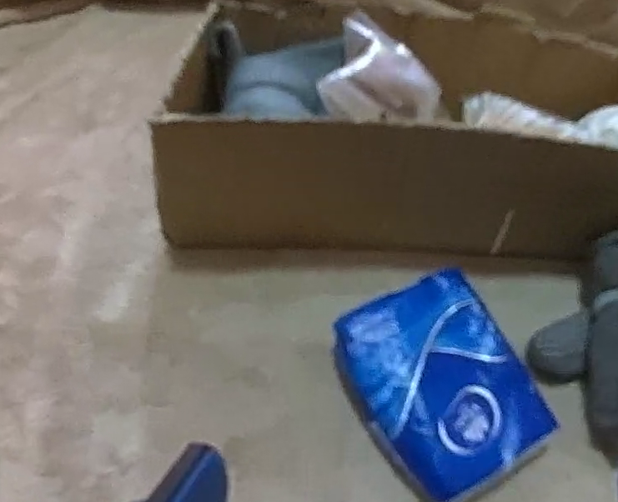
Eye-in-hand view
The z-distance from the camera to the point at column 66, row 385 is 7.1 in.
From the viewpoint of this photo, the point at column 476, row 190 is 7.4 in away.
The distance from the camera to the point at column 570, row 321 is 7.4 in.
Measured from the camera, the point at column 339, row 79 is 7.8 in away.
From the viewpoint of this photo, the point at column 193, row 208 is 7.9 in away.
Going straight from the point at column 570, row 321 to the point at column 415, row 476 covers 3.7 in.
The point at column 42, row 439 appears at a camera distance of 6.5 in.
